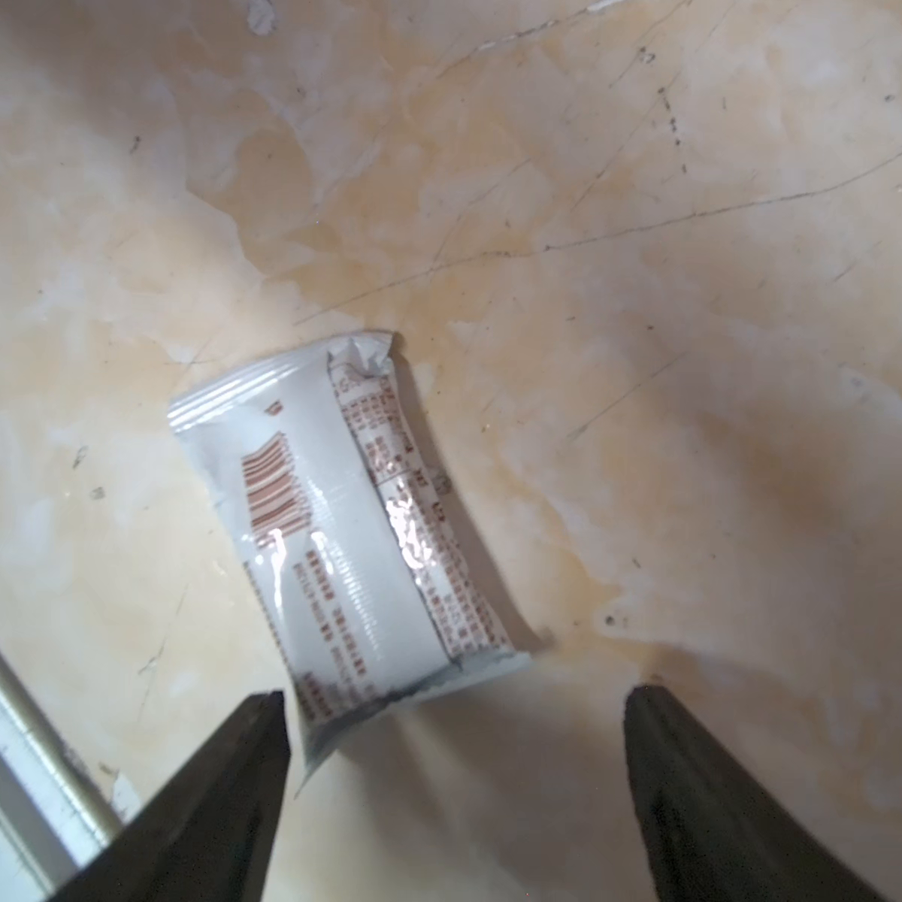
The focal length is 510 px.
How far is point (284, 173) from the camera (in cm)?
13.1
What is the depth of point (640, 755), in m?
0.092
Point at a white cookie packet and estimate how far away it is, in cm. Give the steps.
Position in the image: (297, 440)
Edge pixels: (251, 580), (439, 499)
Span in the image = sqrt((439 - 251)**2 + (580 - 499)**2) = 205 px
Actual span ~ 4.1 cm
Depth = focal length * actual span / span in the image = 510 * 4.1 / 205 = 10.2 cm
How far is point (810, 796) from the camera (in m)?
0.105
